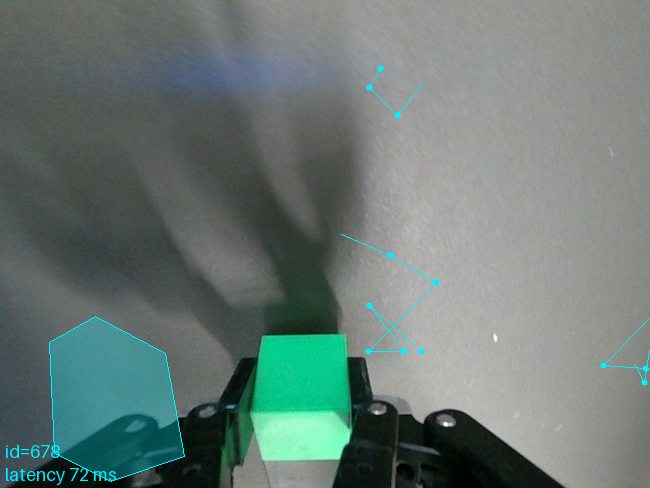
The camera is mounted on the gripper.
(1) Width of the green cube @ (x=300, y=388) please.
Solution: Approximately 3.3 cm
